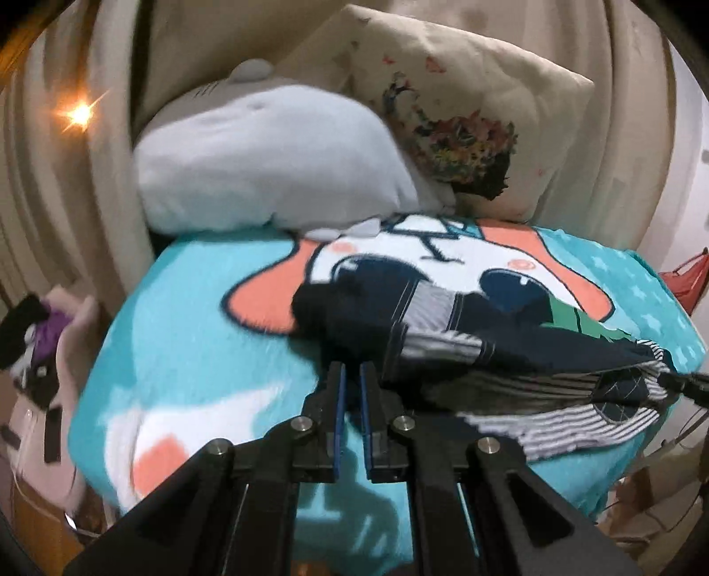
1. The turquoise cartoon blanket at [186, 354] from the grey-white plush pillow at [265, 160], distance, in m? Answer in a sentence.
distance from the turquoise cartoon blanket at [186, 354] to the grey-white plush pillow at [265, 160] is roughly 0.206 m
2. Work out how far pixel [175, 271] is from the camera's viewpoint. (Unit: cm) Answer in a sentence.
The camera sees pixel [175, 271] at a depth of 26.1 cm.
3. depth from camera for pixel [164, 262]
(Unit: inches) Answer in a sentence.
Seen from the camera, pixel [164, 262] lies at a depth of 10.7 in.
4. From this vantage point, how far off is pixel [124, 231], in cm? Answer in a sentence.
The distance between the lens and pixel [124, 231] is 24.7 cm.
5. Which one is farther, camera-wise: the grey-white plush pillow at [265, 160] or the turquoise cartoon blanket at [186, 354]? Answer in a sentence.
Seen from the camera, of the grey-white plush pillow at [265, 160] and the turquoise cartoon blanket at [186, 354] the further one is the grey-white plush pillow.
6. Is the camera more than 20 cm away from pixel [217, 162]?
yes
